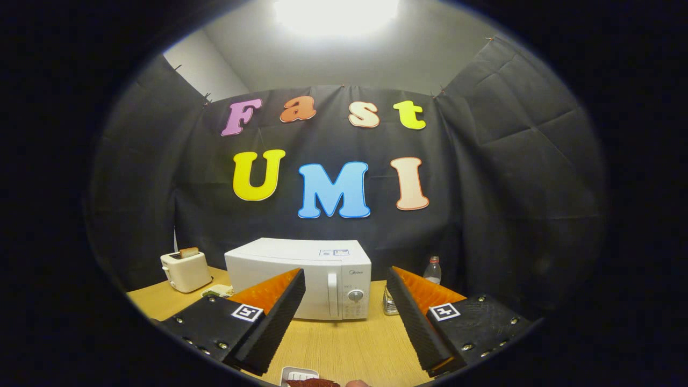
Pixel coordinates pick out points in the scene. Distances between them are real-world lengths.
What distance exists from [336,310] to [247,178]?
31.94 inches

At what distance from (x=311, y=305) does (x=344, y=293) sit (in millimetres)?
100

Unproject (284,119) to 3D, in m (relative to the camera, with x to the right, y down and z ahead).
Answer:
(-0.378, -0.542, 0.882)

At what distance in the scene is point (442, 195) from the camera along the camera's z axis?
0.774 m

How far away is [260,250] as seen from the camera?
43.8 cm

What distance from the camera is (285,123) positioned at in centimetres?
87.9

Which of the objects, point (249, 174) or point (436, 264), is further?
point (249, 174)

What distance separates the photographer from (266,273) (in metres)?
0.363

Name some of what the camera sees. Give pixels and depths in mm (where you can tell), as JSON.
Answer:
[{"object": "cream toaster", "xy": [185, 270]}, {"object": "glass jar", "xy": [389, 303]}, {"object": "plastic bottle", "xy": [432, 270], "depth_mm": 436}, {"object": "small white dish", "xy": [299, 374]}, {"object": "small plate", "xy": [217, 291], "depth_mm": 446}, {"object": "wooden table", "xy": [344, 344]}]

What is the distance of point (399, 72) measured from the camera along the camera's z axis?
143.3 centimetres

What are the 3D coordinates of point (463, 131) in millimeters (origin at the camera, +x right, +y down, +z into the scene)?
(591, -407, 708)

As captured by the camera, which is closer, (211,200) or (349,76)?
(211,200)

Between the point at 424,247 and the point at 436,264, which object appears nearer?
the point at 436,264

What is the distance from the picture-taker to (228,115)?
84.6 cm

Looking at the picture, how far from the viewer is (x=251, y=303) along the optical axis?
80 mm

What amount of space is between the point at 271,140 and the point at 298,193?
390mm

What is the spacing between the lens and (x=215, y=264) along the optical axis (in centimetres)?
69.6

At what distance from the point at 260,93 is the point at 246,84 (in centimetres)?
124.5
